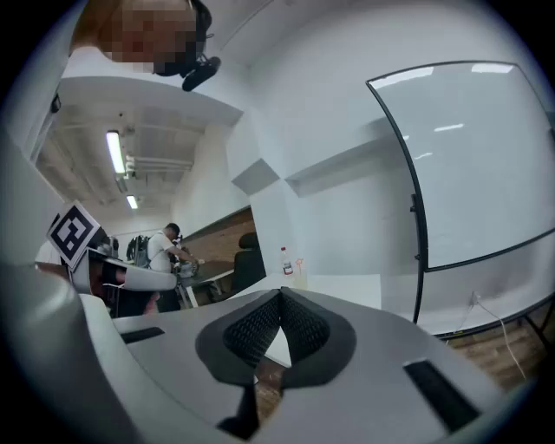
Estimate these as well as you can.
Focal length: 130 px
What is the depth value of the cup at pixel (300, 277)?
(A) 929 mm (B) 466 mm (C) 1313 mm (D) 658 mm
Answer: (D) 658 mm
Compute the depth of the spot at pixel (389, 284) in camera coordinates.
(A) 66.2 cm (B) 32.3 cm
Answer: (A) 66.2 cm
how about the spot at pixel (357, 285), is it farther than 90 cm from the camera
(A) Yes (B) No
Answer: (B) No
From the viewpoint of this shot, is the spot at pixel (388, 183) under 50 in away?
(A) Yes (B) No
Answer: (A) Yes
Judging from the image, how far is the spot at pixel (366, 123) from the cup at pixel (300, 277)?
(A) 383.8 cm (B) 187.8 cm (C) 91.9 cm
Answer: (C) 91.9 cm
